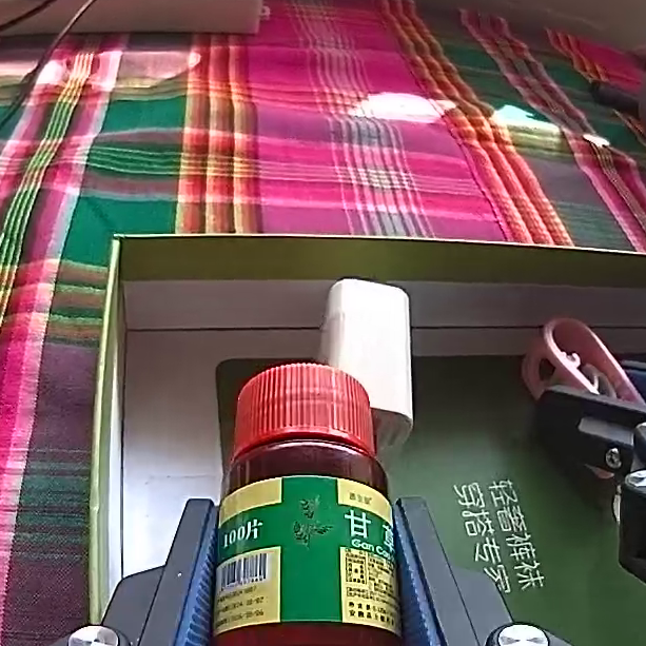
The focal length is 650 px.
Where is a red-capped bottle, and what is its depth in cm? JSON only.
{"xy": [304, 559], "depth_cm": 9.5}
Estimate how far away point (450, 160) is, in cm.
27.6
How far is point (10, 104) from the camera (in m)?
0.262
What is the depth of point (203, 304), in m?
0.179
